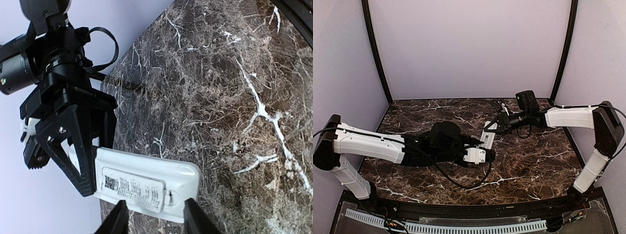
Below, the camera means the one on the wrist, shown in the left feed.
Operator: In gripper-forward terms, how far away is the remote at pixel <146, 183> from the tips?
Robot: approx. 21 mm
